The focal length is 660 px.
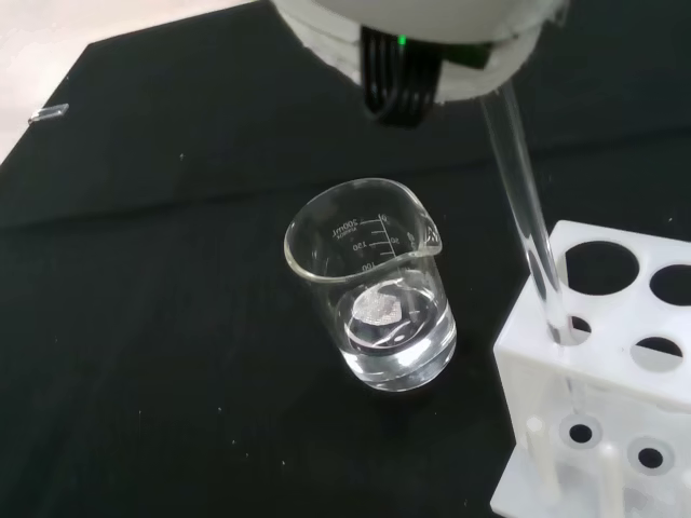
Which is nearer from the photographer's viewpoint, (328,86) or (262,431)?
(262,431)

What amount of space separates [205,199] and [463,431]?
0.297 m

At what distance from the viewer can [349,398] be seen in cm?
36.1

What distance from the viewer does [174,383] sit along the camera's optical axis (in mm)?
406

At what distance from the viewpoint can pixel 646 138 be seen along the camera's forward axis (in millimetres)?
428

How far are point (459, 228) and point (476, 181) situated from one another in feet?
0.144

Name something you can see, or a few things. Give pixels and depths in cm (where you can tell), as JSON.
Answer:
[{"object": "rod", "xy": [526, 206]}, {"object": "beaker", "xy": [375, 302]}, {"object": "rack", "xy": [605, 379], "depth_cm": 23.3}]

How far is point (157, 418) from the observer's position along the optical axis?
392mm

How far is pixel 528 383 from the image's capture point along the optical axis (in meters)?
0.265

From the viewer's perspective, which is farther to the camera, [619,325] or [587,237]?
[587,237]

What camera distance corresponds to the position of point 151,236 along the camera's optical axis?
51.6 cm

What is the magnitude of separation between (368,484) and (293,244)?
12.3cm

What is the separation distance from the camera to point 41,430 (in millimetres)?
413

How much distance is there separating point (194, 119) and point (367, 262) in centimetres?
33.0

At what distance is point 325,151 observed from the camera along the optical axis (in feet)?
1.723

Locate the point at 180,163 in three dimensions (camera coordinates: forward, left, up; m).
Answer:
(0.577, 0.146, 0.085)

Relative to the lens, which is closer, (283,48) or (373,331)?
(373,331)

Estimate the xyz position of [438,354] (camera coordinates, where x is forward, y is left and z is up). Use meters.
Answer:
(0.345, -0.047, -0.049)
